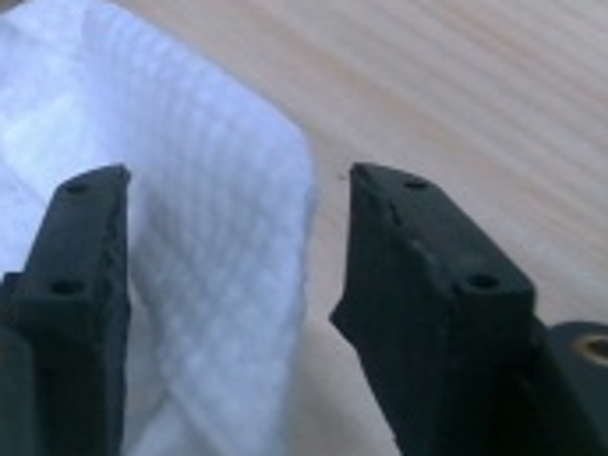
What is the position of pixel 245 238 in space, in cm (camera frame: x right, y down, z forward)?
(-0.8, 0.1, 10.3)

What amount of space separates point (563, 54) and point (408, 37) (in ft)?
0.105

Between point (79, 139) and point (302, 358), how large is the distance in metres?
0.053

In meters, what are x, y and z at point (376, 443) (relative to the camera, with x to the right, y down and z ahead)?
(0.011, 0.035, 0.130)

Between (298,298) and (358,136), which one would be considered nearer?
(298,298)

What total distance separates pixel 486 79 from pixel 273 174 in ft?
0.255

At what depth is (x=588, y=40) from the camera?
0.172m

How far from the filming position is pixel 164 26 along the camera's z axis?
0.522 ft

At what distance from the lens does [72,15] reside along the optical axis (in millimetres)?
141

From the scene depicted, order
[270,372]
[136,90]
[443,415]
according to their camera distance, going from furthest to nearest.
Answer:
1. [136,90]
2. [270,372]
3. [443,415]

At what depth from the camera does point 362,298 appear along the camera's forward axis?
0.099m

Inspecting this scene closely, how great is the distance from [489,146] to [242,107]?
65 millimetres

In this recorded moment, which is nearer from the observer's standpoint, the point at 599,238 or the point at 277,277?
the point at 277,277

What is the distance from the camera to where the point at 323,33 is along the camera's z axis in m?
0.164

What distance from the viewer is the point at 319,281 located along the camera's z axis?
0.459ft

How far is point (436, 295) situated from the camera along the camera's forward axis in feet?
0.252

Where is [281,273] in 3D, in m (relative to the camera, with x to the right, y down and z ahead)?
(-0.003, 0.006, 0.100)

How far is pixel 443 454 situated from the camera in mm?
80

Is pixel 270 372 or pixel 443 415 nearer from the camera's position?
pixel 443 415

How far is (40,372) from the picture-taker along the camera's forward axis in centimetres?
7.0

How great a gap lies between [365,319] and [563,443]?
0.110 ft

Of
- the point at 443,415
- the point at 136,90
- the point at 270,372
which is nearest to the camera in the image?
the point at 443,415

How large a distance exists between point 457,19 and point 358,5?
21 mm
